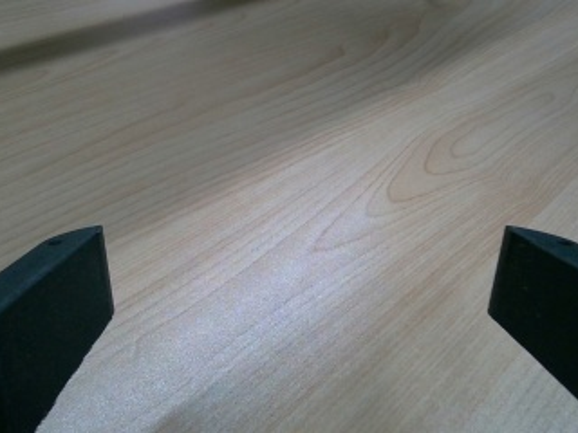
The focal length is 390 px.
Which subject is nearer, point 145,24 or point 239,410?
point 239,410

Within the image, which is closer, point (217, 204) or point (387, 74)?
point (217, 204)

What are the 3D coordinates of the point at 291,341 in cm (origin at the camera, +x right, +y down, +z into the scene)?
(0.0, 2.6, 8.2)

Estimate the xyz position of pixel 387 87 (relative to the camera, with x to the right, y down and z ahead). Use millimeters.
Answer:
(40, -53, 164)

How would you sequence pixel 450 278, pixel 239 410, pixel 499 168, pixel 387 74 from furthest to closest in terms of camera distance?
1. pixel 387 74
2. pixel 499 168
3. pixel 450 278
4. pixel 239 410

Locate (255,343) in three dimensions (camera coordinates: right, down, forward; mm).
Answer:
(-7, 26, 81)

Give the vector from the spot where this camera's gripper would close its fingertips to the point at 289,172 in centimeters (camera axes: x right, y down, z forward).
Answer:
(-0.1, -2.1, 0.7)

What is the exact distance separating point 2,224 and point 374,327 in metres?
0.10

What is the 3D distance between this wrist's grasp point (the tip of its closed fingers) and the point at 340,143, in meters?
0.04

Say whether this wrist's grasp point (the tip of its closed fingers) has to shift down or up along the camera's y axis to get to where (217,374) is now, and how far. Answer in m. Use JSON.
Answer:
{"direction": "down", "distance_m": 0.023}

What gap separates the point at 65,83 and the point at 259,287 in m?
0.13

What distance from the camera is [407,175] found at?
12.4 cm

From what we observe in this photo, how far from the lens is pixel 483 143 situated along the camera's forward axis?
0.457ft

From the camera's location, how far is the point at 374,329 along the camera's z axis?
8.5 centimetres

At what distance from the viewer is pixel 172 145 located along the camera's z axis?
0.419 ft

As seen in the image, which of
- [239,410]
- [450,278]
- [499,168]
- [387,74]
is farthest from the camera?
[387,74]

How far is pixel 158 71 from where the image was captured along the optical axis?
0.542 ft

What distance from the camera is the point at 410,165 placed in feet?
0.42

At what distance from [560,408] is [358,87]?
0.13m

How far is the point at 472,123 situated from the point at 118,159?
125 millimetres

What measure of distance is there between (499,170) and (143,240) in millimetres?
110

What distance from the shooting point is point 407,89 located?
0.16m

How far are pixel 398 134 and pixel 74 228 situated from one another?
0.11 m

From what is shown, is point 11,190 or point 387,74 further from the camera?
point 387,74

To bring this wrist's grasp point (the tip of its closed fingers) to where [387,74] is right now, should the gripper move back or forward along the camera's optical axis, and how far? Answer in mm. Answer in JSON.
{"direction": "forward", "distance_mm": 59}

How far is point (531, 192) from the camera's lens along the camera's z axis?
12.2 cm

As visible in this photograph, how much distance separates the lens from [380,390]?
76 mm
